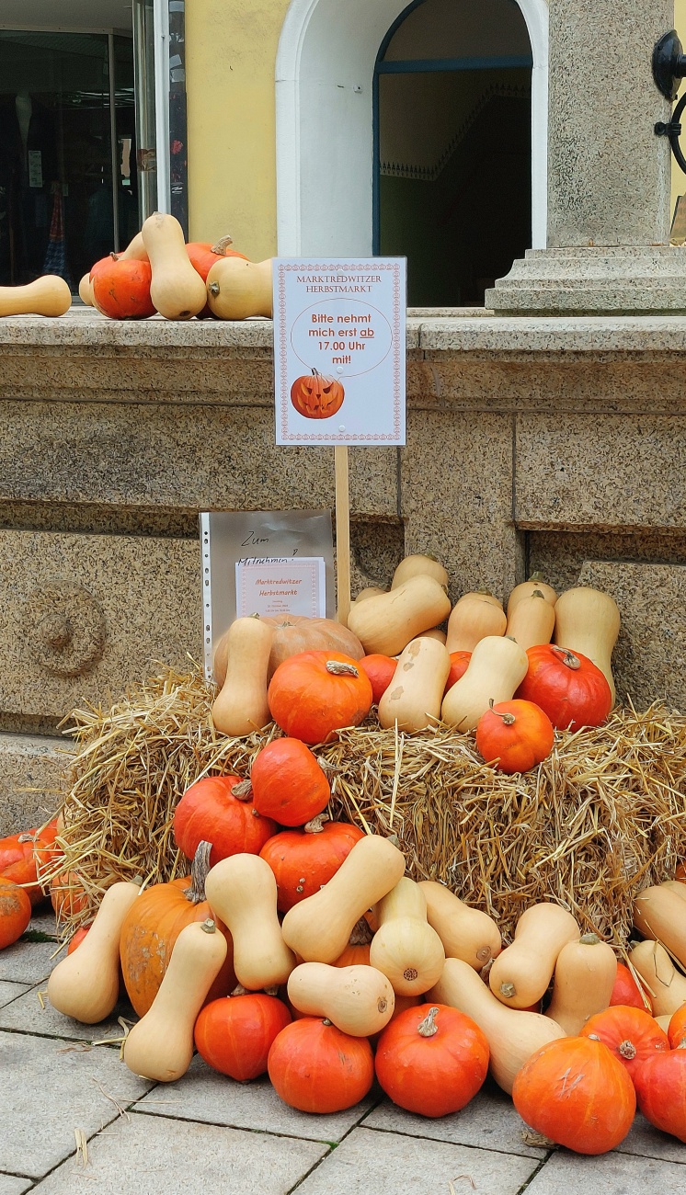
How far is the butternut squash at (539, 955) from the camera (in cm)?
262.5
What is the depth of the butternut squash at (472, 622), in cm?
331.4
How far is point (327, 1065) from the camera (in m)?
2.46
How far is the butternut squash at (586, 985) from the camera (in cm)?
260.2
